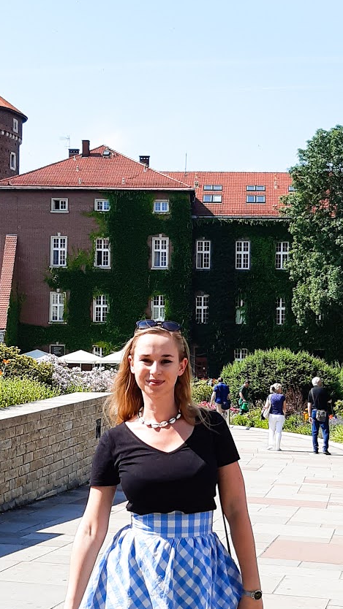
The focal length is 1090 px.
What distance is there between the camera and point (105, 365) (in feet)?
141

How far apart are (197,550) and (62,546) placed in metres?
6.82

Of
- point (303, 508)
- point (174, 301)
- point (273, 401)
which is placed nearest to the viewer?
point (303, 508)

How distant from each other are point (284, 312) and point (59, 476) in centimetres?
4403

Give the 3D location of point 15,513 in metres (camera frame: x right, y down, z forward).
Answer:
(-1.77, 2.39, 12.41)

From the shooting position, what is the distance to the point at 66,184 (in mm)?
59593

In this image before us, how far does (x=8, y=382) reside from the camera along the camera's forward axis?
15.8 m

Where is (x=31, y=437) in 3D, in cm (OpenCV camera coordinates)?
(-172, 163, 1341)

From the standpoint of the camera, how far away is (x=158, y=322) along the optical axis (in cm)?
392

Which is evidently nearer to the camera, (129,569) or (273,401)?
(129,569)

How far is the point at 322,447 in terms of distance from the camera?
1046 inches

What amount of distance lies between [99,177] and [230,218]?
747 centimetres

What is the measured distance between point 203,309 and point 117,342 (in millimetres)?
5037

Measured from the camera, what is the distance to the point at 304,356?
41899 mm

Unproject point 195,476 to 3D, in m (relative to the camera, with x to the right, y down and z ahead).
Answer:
(0.08, 0.56, 3.51)

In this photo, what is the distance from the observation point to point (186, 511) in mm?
3508

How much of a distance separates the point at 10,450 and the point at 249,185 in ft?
176

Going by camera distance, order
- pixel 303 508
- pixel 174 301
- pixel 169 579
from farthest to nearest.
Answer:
pixel 174 301 > pixel 303 508 > pixel 169 579

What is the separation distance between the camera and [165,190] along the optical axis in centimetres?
5867

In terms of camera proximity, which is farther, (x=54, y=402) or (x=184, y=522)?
(x=54, y=402)

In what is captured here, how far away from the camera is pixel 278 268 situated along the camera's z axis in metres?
58.7

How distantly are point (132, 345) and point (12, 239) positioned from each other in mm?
56186
